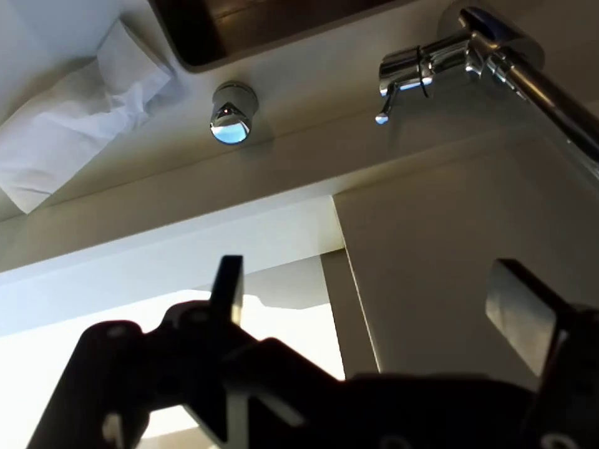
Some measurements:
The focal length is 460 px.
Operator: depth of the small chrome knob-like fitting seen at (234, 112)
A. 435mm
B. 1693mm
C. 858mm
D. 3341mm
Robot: A
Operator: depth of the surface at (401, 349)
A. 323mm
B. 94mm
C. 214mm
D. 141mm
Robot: A
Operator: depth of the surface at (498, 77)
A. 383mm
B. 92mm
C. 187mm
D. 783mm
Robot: A
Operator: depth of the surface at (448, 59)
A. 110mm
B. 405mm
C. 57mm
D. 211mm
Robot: B
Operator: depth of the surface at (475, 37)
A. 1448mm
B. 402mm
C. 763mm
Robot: B
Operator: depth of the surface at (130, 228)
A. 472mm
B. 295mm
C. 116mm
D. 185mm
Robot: A
